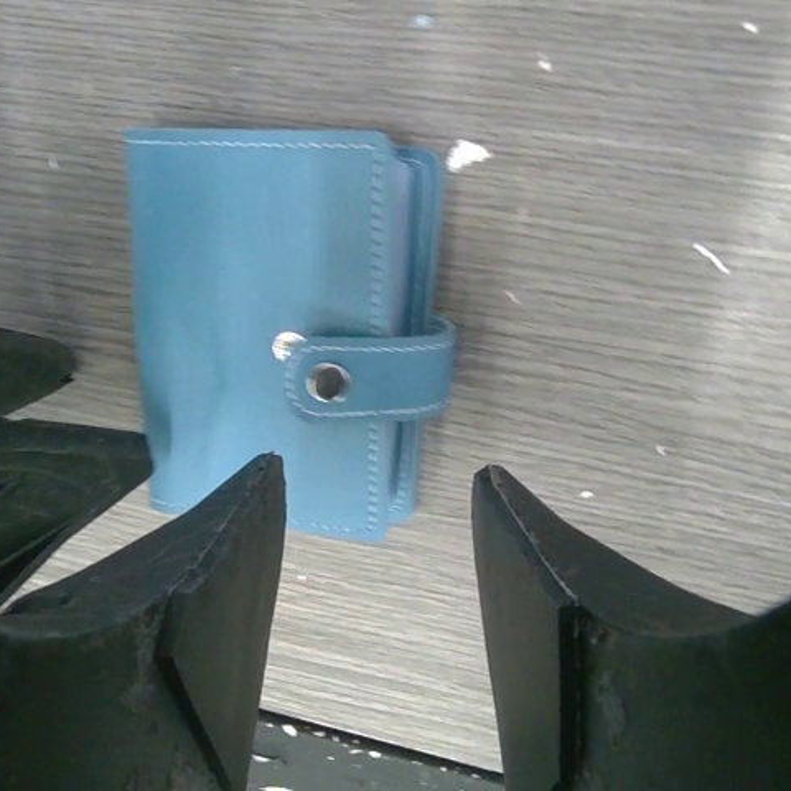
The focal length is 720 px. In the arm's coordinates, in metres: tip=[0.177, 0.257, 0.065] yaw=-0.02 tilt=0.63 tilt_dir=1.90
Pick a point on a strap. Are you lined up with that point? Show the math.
Strap: pixel (374, 378)
Where the gripper would land if lowered straight down: (410, 427)
Gap right in the image ~ -0.008 m
Gap up in the image ~ 0.014 m
Image right, in the arm's axes = (cos(yaw), sin(yaw)) = (cos(-0.02), sin(-0.02)) = (1.000, -0.020)
Image up, in the arm's axes = (-sin(yaw), cos(yaw)) = (0.020, 1.000)
Move = gap right * image right + gap up * image up = -0.008 * (1.000, -0.020) + 0.014 * (0.020, 1.000) = (-0.008, 0.014) m
New position = tip + move = (0.177, 0.257) + (-0.008, 0.014) = (0.169, 0.271) m
Length of the move = sqrt((-0.008)**2 + 0.014**2) = 0.016 m
Lined up (within 0.02 m)? 0.016 < 0.02, so yes
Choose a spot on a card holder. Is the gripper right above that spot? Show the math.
Card holder: pixel (292, 341)
Where the gripper would land if lowered straight down: (410, 427)
Gap right in the image ~ -0.029 m
Gap up in the image ~ 0.021 m
Image right, in the arm's axes = (cos(yaw), sin(yaw)) = (cos(-0.02), sin(-0.02)) = (1.000, -0.020)
Image up, in the arm's axes = (-sin(yaw), cos(yaw)) = (0.020, 1.000)
Move = gap right * image right + gap up * image up = -0.029 * (1.000, -0.020) + 0.021 * (0.020, 1.000) = (-0.029, 0.022) m
New position = tip + move = (0.177, 0.257) + (-0.029, 0.022) = (0.148, 0.279) m
Length of the move = sqrt((-0.029)**2 + 0.022**2) = 0.036 m
Lined up (within 0.02 m)? 0.036 >= 0.02, so no
